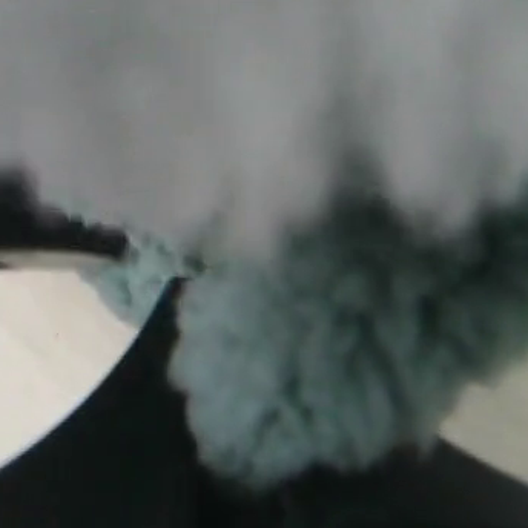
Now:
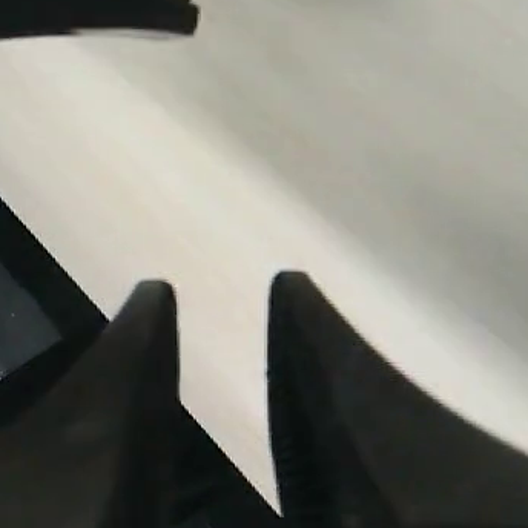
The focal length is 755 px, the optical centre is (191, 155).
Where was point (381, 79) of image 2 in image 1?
hidden
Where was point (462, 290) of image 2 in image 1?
out of view
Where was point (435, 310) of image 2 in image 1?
out of view
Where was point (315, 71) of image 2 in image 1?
hidden
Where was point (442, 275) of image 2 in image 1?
out of view
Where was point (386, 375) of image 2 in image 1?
on the gripper
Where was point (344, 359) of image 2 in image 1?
on the gripper
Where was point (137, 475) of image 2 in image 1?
on the gripper
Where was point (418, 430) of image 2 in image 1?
on the gripper
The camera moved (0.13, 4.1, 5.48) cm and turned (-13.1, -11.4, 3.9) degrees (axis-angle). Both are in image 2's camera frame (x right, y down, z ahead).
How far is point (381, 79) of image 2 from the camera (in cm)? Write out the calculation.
Match in image 1: hidden, so can't triangulate
Depth by eye ≈ 17.8 cm
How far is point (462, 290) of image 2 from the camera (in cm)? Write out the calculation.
Match in image 1: out of view, so can't triangulate
Depth by eye ≈ 17.8 cm
